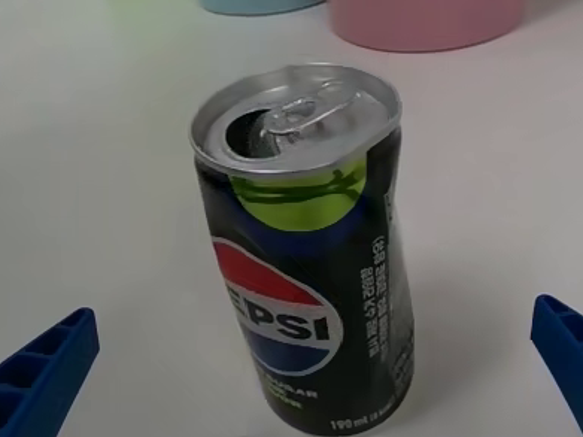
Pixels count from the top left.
Determine whether the can at pixel 310,246 is narrower than 30 mm.
no
how long is the thing, the can at pixel 310,246
111 mm
